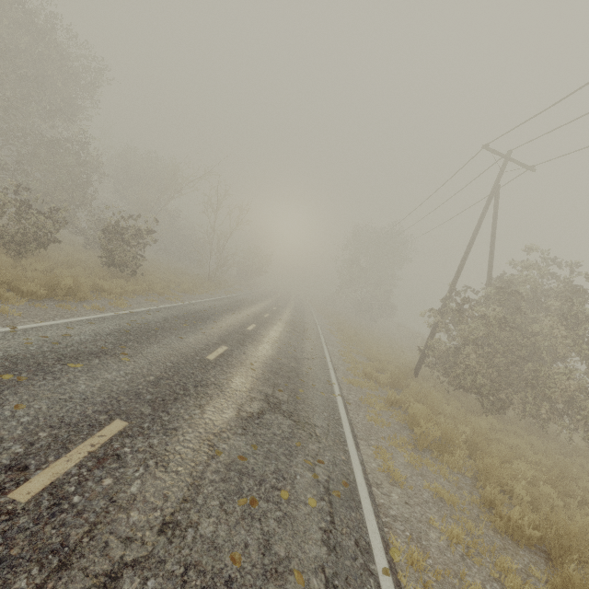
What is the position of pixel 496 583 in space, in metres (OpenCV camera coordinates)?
(2.62, 3.74, 3.82)

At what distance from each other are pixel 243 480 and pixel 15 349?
469 cm

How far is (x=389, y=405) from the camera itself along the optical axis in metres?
9.44

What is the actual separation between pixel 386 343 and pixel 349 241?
22779mm

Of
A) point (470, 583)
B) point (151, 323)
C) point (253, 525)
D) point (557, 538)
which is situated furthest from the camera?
point (151, 323)

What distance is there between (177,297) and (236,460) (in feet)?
41.4

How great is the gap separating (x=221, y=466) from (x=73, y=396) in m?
2.43

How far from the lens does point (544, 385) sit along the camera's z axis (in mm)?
10117

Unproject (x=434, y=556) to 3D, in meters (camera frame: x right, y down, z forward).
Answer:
(1.87, 3.48, 3.92)

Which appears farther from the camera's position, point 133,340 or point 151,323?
point 151,323

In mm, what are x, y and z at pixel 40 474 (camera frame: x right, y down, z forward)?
(-2515, 1778, 2910)

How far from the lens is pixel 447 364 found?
1437 centimetres

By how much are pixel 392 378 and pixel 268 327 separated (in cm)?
619

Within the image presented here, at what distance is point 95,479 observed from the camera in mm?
3064

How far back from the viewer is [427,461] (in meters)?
6.35

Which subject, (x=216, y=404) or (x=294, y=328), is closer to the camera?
(x=216, y=404)

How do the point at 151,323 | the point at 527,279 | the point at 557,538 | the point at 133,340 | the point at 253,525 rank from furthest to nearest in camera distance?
1. the point at 527,279
2. the point at 151,323
3. the point at 133,340
4. the point at 557,538
5. the point at 253,525

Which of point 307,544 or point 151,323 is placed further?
point 151,323

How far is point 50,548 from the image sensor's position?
2328 millimetres

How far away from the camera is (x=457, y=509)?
5.04m

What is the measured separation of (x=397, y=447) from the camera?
6738 millimetres

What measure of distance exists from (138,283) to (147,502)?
43.6ft

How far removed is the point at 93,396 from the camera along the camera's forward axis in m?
4.45
